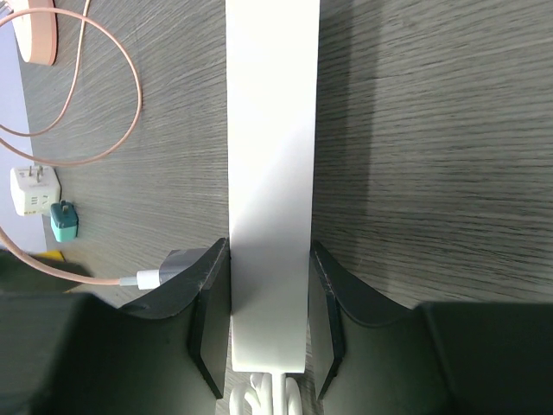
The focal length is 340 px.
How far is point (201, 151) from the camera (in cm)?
23.3
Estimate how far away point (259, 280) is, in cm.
13.2
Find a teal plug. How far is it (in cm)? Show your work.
Pixel: (64, 220)
Opposite edges: (63, 200), (65, 241)
Apparent size = √((65 − 63)² + (241 − 200)²) = 41 px
Physical size ≈ 6.0 cm
Depth = focal length × physical size / apparent size = 340 × 6.0 / 41 = 49.8 cm
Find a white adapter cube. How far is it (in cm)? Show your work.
Pixel: (35, 186)
Opposite edges: (33, 166), (38, 213)
Apparent size = √((38 − 33)² + (213 − 166)²) = 47 px
Physical size ≈ 7.4 cm
Depth = focal length × physical size / apparent size = 340 × 7.4 / 47 = 53.5 cm
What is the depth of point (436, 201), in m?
0.125
